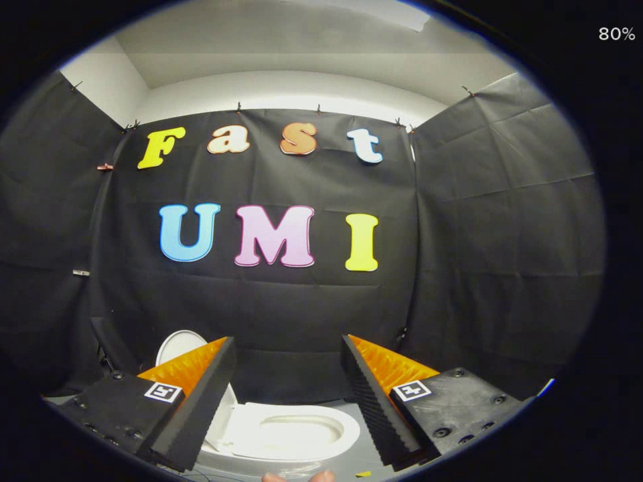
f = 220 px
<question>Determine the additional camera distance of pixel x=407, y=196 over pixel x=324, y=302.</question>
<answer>The depth of pixel x=407, y=196 exceeds that of pixel x=324, y=302 by 15.0 cm.</answer>
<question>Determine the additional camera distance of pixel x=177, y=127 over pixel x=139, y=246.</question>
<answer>The depth of pixel x=177, y=127 exceeds that of pixel x=139, y=246 by 12.2 cm.</answer>
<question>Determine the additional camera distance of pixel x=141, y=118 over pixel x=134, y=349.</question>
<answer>The depth of pixel x=141, y=118 exceeds that of pixel x=134, y=349 by 18.9 cm.</answer>
